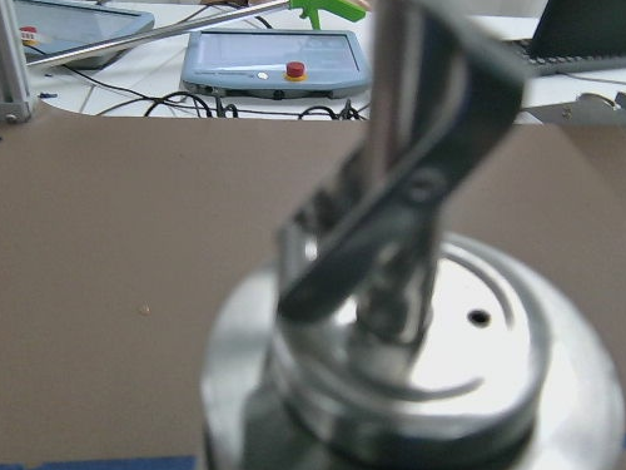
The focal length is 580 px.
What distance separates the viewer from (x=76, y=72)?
914mm

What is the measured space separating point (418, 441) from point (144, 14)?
1.092m

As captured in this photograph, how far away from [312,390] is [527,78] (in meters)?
0.080

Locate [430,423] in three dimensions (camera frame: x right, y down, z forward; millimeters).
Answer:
(25, 40, 125)

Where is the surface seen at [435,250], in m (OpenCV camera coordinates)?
(0.027, 0.003, 0.126)

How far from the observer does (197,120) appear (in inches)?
24.45

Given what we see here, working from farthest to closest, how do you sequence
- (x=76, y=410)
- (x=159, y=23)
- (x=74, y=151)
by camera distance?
(x=159, y=23), (x=74, y=151), (x=76, y=410)

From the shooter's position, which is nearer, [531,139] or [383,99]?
[383,99]

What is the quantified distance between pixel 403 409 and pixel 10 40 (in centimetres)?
55.1

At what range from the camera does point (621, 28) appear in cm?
73.9

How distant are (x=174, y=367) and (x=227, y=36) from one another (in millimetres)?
766

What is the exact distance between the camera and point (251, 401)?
0.468 ft

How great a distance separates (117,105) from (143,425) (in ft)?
2.006

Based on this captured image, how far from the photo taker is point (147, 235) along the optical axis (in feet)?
1.544

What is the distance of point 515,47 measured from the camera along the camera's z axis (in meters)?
1.097

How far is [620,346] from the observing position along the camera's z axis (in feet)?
1.354

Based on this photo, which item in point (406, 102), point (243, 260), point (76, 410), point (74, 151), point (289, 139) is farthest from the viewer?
point (289, 139)

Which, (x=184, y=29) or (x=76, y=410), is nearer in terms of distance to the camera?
(x=76, y=410)

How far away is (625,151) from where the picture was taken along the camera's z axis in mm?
636

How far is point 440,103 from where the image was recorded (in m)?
0.104

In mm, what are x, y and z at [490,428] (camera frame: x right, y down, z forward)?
(39, 42, 127)
